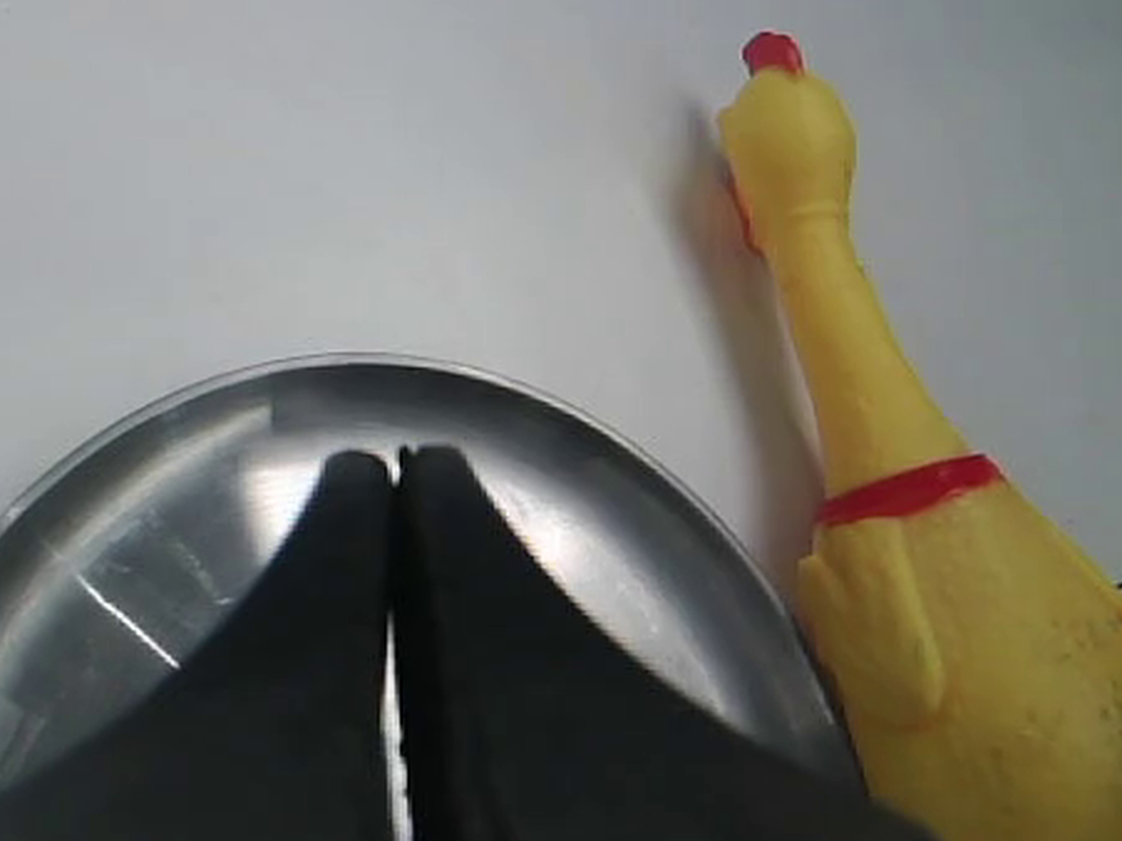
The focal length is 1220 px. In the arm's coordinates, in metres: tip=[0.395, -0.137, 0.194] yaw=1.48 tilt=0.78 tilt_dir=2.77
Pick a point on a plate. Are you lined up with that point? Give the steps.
Plate: at (117, 544)
Where the gripper would land if it went straight down: (160, 689)
Error right in the picture ≈ -0.014 m
Error up in the picture ≈ 0.035 m
Picture right, in the arm's axes = (cos(yaw), sin(yaw)) = (cos(1.48), sin(1.48)) = (0.091, 0.996)
Picture up, in the arm's axes = (-sin(yaw), cos(yaw)) = (-0.996, 0.091)
Move = error right × picture right + error up × picture up = -0.014 × (0.091, 0.996) + 0.035 × (-0.996, 0.091) = (-0.036, -0.011) m
Target = tip + move = (0.395, -0.137) + (-0.036, -0.011) = (0.359, -0.148) m
Length of the move = √((-0.036)² + (-0.011)²) = 0.038 m
Lined up (within 0.02 m)? 0.038 ≥ 0.02, so no
